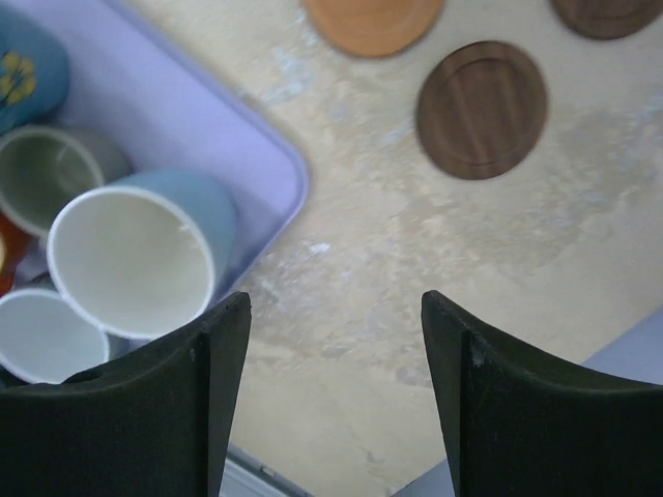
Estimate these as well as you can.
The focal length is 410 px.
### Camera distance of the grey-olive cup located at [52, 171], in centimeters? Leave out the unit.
26.8

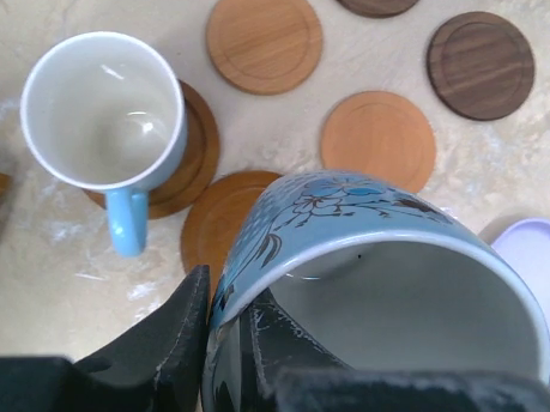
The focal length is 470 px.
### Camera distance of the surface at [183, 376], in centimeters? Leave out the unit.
7.1

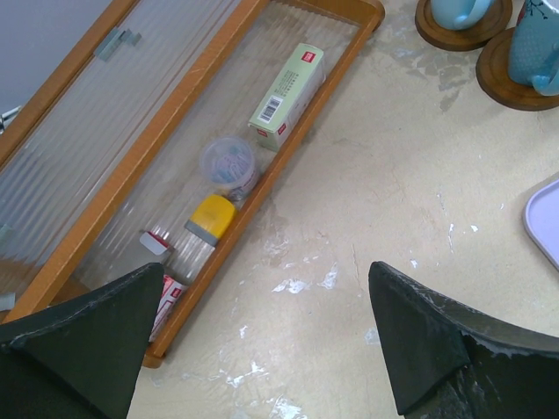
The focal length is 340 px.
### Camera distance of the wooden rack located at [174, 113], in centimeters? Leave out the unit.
26.8

